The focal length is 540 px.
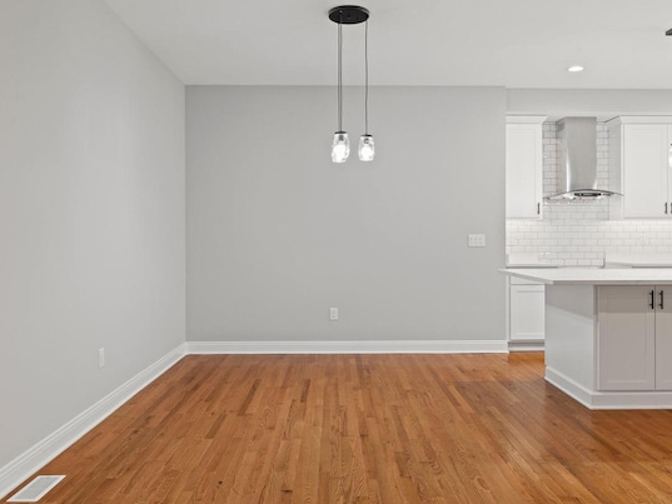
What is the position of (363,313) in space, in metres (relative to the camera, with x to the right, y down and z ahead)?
(0.29, 0.65, 5.69)

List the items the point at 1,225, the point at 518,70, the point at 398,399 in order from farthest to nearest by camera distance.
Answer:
the point at 518,70
the point at 398,399
the point at 1,225

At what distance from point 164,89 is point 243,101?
900mm

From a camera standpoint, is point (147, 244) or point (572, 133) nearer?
point (147, 244)

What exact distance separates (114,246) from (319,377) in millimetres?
1980

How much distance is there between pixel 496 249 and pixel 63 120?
4207 millimetres

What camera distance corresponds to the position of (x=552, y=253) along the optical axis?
246 inches

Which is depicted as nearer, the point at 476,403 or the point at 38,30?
the point at 38,30

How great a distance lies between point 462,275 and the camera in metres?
5.68

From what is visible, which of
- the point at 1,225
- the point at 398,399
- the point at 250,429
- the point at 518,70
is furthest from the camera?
the point at 518,70

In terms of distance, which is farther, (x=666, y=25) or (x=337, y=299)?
(x=337, y=299)

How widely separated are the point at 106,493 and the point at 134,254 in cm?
212

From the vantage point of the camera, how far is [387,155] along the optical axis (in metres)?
5.69

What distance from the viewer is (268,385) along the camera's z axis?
4390 millimetres

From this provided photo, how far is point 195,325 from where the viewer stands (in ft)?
18.7

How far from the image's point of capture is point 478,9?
12.6ft

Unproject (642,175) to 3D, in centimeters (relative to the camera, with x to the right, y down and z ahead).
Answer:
(342, -85, 596)

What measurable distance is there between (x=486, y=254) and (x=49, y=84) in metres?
4.26

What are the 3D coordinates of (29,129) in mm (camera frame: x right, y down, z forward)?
(-1558, -623, 2777)

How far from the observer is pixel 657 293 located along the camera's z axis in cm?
365

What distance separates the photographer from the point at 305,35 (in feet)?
14.2

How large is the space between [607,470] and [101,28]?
4.05 metres

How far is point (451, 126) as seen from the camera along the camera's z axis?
5.71 m
